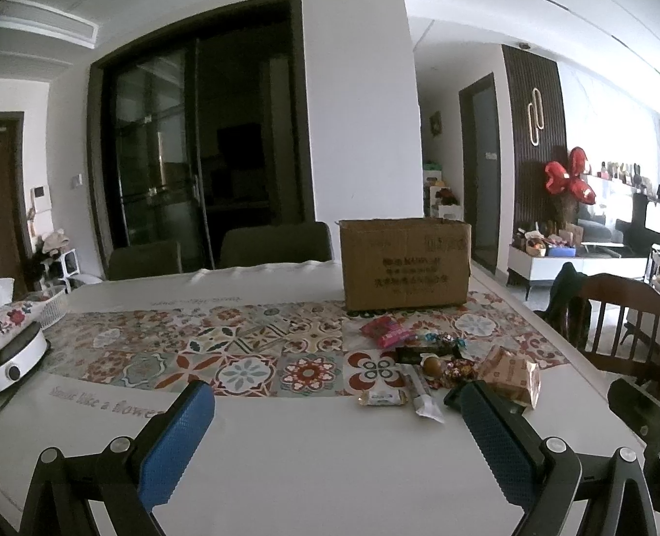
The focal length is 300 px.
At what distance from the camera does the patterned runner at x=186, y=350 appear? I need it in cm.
around 45 cm
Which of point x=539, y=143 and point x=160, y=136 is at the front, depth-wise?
point x=160, y=136
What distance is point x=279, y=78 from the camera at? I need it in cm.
around 152 cm
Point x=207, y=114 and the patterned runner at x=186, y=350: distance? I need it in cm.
around 166 cm
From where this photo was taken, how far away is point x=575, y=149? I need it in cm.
around 195 cm
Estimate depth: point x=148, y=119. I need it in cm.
around 154 cm
